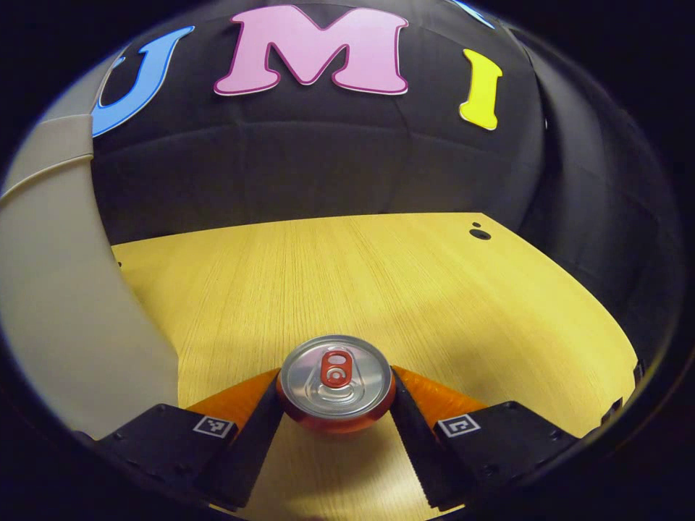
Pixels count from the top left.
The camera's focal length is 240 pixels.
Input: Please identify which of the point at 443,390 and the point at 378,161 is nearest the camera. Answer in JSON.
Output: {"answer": "point at 443,390"}
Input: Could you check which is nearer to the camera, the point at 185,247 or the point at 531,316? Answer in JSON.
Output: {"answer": "point at 531,316"}
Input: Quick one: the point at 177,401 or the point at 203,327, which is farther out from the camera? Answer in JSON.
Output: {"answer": "point at 203,327"}
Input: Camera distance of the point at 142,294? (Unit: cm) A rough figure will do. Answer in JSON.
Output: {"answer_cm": 27}
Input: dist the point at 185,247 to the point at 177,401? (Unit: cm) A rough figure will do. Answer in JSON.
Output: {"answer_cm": 36}
